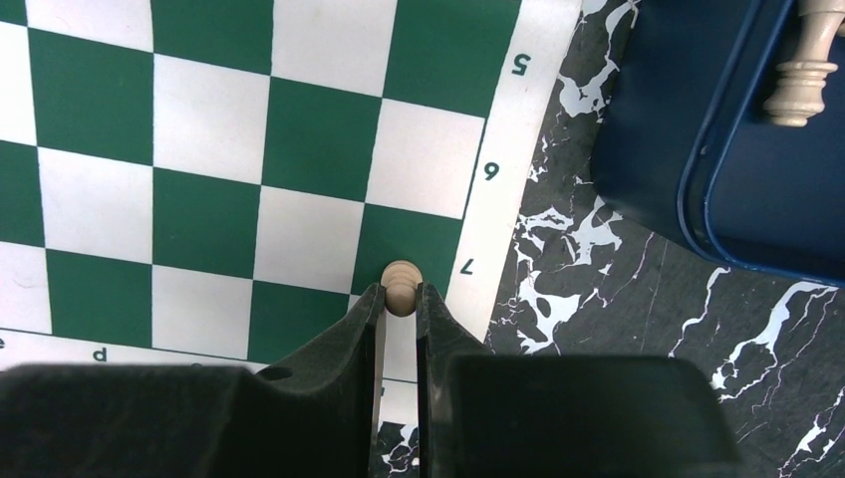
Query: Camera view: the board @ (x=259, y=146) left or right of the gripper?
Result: Left.
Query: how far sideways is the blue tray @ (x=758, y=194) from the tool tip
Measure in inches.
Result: My estimate is 5.4 in right.
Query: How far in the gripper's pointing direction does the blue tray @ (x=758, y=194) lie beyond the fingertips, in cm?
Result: Looks like 3.5 cm.
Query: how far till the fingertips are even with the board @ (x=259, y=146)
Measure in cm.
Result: About 3.8 cm, forward only.
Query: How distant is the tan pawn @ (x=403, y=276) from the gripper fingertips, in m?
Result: 0.007 m.
